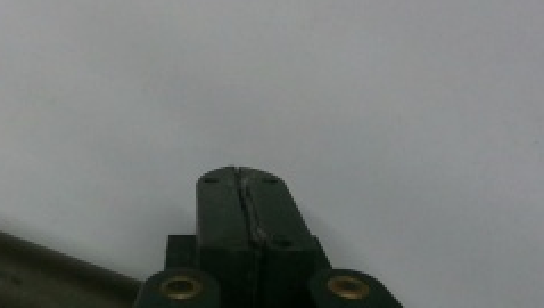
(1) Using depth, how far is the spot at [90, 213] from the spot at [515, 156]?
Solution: 11.5 centimetres.
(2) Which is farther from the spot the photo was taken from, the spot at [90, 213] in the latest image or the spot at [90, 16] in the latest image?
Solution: The spot at [90, 16] in the latest image.
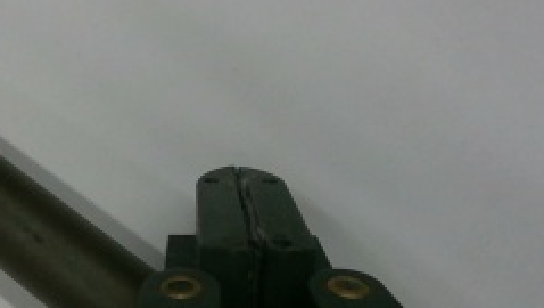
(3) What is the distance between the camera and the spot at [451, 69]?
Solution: 14.4 centimetres.
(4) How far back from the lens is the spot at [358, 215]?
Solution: 12.3 centimetres.
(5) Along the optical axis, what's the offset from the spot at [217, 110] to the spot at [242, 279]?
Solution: -4.9 centimetres.
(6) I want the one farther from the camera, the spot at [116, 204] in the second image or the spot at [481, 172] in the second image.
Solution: The spot at [481, 172] in the second image.
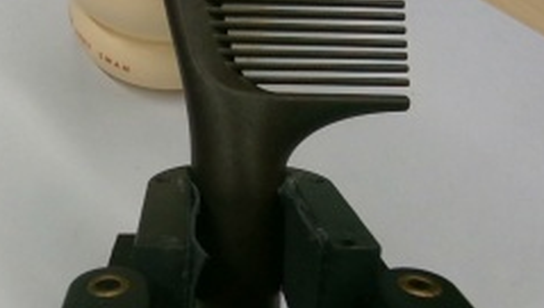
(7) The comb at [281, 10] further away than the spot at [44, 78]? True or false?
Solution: False.
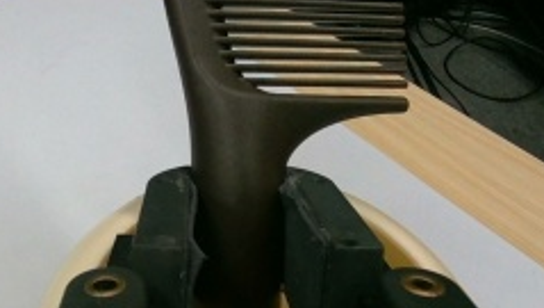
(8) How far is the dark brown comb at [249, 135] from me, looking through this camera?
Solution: 9.4 centimetres.
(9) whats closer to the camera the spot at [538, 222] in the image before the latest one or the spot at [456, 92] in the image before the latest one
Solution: The spot at [538, 222] in the image before the latest one.
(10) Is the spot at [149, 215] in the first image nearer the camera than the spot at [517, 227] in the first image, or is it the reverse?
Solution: The spot at [149, 215] in the first image.
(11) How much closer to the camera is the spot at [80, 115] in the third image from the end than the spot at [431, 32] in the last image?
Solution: 160.0 centimetres.
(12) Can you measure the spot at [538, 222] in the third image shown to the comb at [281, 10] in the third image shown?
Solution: 19.4 centimetres.
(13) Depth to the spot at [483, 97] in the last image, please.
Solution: 149.2 centimetres.
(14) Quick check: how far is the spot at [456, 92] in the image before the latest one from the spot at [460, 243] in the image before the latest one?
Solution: 8.9 centimetres.
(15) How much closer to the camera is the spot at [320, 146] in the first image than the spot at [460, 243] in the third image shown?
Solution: 9.5 centimetres.
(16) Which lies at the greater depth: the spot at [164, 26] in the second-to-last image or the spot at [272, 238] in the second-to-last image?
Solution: The spot at [164, 26] in the second-to-last image.
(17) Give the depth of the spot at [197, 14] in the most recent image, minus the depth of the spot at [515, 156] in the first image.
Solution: -5.2 centimetres.
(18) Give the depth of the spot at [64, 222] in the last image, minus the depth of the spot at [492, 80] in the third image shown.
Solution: -6.5 centimetres.
